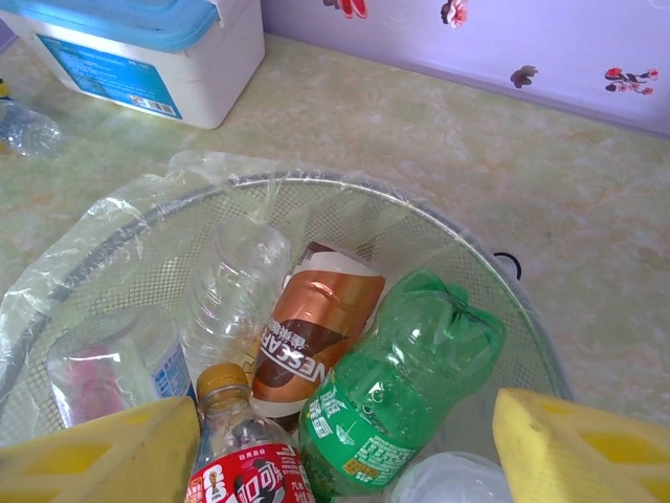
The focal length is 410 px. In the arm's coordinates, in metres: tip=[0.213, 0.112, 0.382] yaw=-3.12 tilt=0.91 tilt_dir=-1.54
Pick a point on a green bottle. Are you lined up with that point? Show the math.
Green bottle: at (429, 350)
Where the gripper would land if lowered vertically: (349, 437)
Error right in the picture ≈ 0.038 m
Error up in the picture ≈ 0.034 m
Picture right, in the arm's axes = (cos(yaw), sin(yaw)) = (cos(-3.12), sin(-3.12)) = (-1.000, -0.022)
Picture up, in the arm's axes = (-sin(yaw), cos(yaw)) = (0.022, -1.000)
Move = error right * picture right + error up * picture up = 0.038 * (-1.000, -0.022) + 0.034 * (0.022, -1.000) = (-0.037, -0.035) m
Target = tip + move = (0.213, 0.112) + (-0.037, -0.035) = (0.176, 0.077) m
Length of the move = sqrt((-0.037)^2 + (-0.035)^2) = 0.051 m
Lined up (within 0.02 m)? 0.051 >= 0.02, so no
